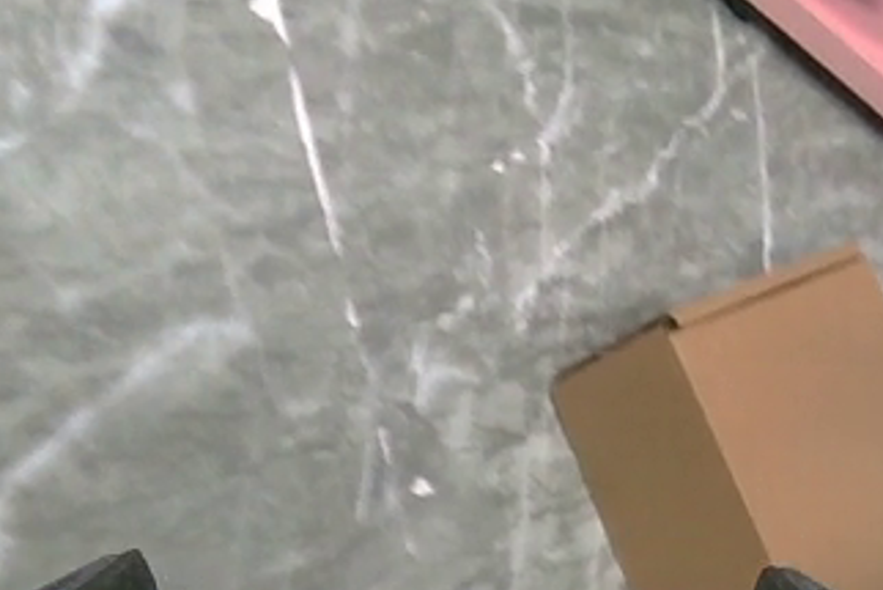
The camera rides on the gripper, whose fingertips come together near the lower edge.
Q: distance gripper fingertips→the paper box near (769, 465) in m?
A: 0.19 meters
